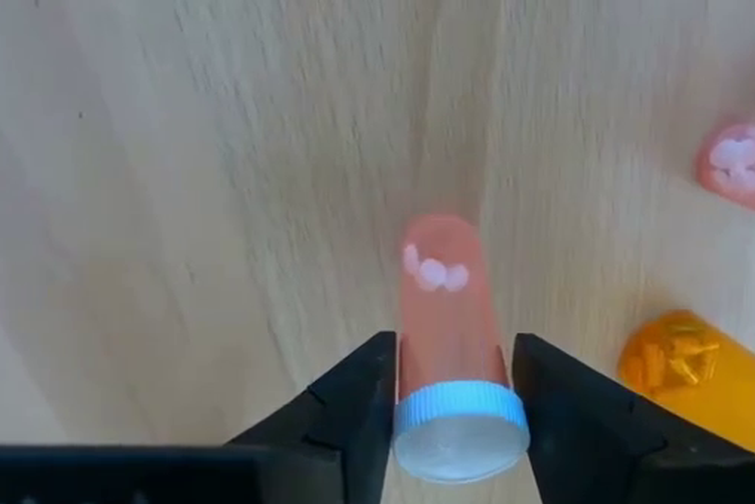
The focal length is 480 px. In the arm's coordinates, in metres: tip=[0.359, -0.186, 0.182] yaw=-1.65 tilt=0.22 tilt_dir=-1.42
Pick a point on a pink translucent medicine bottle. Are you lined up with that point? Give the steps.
Pink translucent medicine bottle: pixel (445, 321)
Where the gripper would land: (459, 355)
Offset right in the picture ≈ -0.002 m
Offset up in the picture ≈ 0.007 m
Picture right, in the arm's axes = (cos(yaw), sin(yaw)) = (cos(-1.65), sin(-1.65)) = (-0.079, -0.997)
Picture up, in the arm's axes = (-sin(yaw), cos(yaw)) = (0.997, -0.079)
Move = offset right × picture right + offset up × picture up = -0.002 × (-0.079, -0.997) + 0.007 × (0.997, -0.079) = (0.007, 0.001) m
Goal = tip + move = (0.359, -0.186) + (0.007, 0.001) = (0.366, -0.185) m
Distance to move = √(0.007² + 0.001²) = 0.007 m
Lined up (within 0.02 m)? 0.007 < 0.02, so yes
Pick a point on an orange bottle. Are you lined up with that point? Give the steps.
Orange bottle: pixel (708, 378)
Where the gripper would land: (459, 355)
Offset right in the picture ≈ 0.090 m
Offset up in the picture ≈ -0.028 m
Picture right, in the arm's axes = (cos(yaw), sin(yaw)) = (cos(-1.65), sin(-1.65)) = (-0.079, -0.997)
Picture up, in the arm's axes = (-sin(yaw), cos(yaw)) = (0.997, -0.079)
Move = offset right × picture right + offset up × picture up = 0.090 × (-0.079, -0.997) + (-0.028) × (0.997, -0.079) = (-0.035, -0.088) m
Goal = tip + move = (0.359, -0.186) + (-0.035, -0.088) = (0.324, -0.274) m
Distance to move = √((-0.035)² + (-0.088)²) = 0.095 m
Lined up (within 0.02 m)? 0.095 ≥ 0.02, so no
